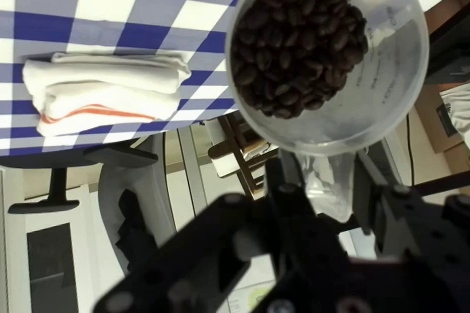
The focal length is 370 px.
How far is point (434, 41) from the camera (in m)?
0.555
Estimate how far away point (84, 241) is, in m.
2.526
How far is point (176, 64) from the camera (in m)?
0.398
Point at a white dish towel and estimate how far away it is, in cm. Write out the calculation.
Position in the image: (94, 90)
Edges: (33, 97), (190, 75)
Size in pixels = √((190 - 33)² + (97 - 75)²) = 159 px
Physical size ≈ 15.7 cm
Depth = focal length × physical size / size in pixels = 370 × 15.7 / 159 = 36.5 cm
